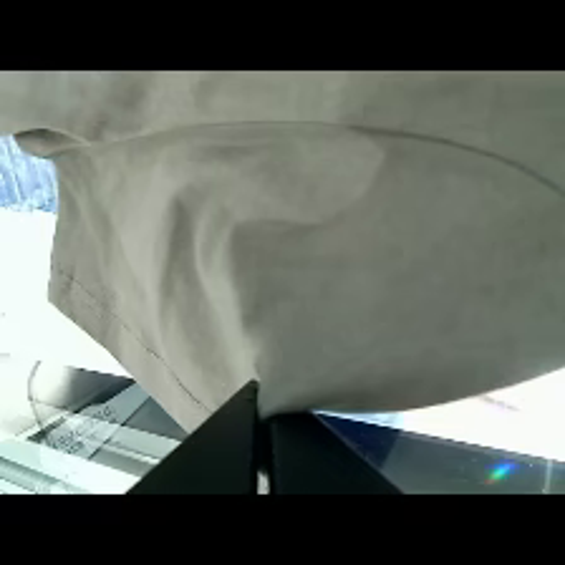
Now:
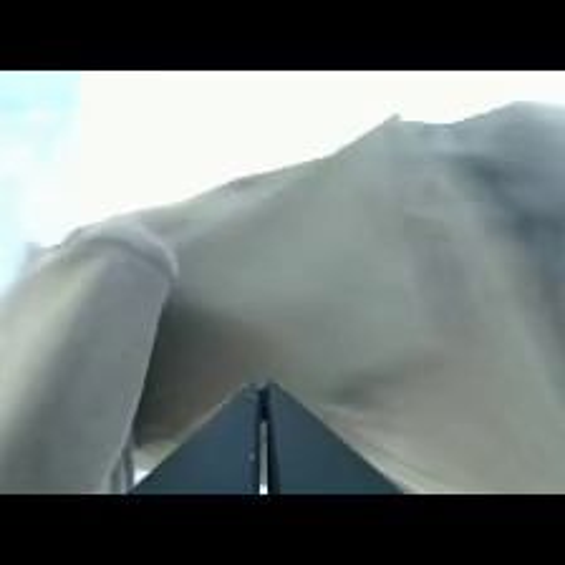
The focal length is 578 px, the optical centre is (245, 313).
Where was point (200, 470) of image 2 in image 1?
on the gripper
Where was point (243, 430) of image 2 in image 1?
on the gripper
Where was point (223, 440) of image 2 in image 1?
on the gripper
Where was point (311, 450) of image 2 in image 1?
on the gripper
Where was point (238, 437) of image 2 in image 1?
on the gripper
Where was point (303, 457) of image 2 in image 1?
on the gripper
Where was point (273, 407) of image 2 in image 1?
on the gripper
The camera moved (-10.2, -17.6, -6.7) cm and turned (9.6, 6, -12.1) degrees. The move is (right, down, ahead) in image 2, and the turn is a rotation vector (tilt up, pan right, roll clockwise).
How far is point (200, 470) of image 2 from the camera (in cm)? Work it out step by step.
In image 1: it moves with the camera, so can't triangulate
Depth by eye ≈ 12.9 cm
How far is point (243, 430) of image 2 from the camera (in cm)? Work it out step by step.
In image 1: it moves with the camera, so can't triangulate
Depth by eye ≈ 15.3 cm
